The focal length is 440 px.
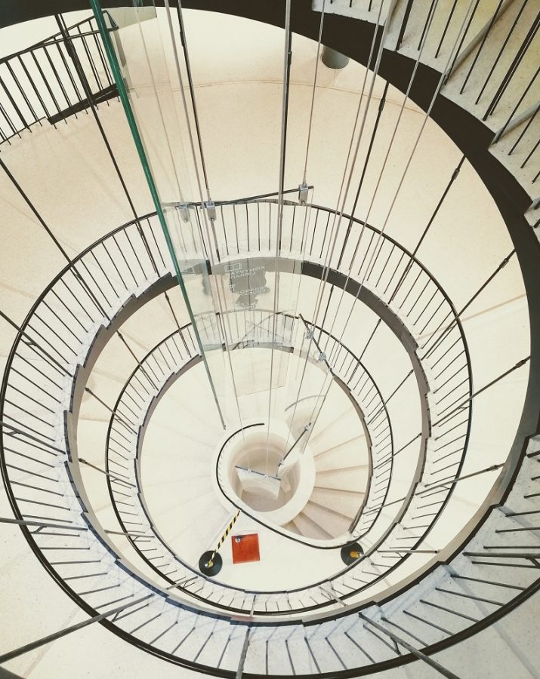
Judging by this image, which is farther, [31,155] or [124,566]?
[31,155]

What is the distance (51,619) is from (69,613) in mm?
133

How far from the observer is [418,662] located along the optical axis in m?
2.66

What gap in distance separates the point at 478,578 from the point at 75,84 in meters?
7.49

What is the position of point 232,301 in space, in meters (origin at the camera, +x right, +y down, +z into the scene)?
(-0.28, -0.29, 3.34)

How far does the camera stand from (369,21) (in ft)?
9.54

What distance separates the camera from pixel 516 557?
2.70 metres

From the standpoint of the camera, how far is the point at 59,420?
4.09 metres

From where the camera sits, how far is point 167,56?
20.3 ft

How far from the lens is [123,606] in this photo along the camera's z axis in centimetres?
310

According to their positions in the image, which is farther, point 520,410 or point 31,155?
point 31,155

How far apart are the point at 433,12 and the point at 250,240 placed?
2.66 meters

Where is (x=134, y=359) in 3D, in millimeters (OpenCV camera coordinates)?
(-1810, 266, 5824)

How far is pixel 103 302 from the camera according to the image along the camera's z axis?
4855 mm

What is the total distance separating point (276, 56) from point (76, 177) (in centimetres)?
355

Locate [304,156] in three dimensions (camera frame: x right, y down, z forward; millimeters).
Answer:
(475, -2504, 5980)

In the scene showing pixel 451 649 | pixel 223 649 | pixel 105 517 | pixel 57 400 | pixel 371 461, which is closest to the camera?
pixel 451 649

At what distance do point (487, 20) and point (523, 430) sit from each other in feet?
9.22

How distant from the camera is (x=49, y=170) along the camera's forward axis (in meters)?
5.74

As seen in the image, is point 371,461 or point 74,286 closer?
point 74,286

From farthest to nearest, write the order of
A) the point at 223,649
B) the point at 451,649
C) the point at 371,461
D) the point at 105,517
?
the point at 371,461 > the point at 105,517 > the point at 223,649 > the point at 451,649

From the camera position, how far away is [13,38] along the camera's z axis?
5.78 m

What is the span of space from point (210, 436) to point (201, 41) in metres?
6.11
